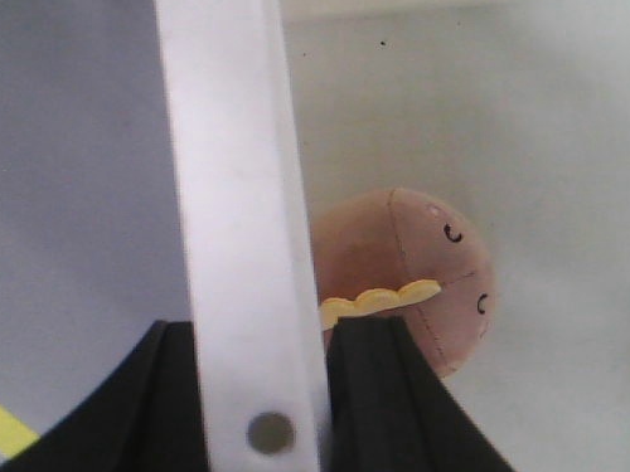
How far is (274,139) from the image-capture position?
0.086 meters

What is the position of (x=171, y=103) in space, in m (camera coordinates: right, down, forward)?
(-0.020, -0.019, 0.085)

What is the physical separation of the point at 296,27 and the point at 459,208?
0.414ft

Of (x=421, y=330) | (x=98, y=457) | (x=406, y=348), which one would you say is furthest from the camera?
(x=421, y=330)

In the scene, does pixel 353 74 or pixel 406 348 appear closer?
pixel 406 348

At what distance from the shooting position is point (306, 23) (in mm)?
319

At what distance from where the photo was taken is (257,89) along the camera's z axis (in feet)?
0.280

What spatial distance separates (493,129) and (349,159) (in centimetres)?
7.7

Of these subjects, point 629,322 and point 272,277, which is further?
point 629,322

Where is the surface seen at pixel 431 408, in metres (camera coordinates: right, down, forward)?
(0.016, 0.023, 0.087)

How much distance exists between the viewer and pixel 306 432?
0.263ft

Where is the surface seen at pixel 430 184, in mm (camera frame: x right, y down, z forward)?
(59, -27, 322)

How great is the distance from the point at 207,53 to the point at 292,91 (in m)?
0.240

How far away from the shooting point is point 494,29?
32.8 centimetres

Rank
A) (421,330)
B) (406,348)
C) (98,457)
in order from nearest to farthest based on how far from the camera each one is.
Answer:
(98,457) < (406,348) < (421,330)

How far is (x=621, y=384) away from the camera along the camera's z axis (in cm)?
32.3

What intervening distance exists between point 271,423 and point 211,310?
1.6 centimetres

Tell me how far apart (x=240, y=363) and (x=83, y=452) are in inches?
0.83

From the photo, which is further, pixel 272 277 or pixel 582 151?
pixel 582 151

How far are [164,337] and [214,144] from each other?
0.116 feet

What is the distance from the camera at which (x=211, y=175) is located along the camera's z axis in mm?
84

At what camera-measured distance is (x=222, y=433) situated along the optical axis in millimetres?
79

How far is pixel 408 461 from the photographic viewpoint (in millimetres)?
76
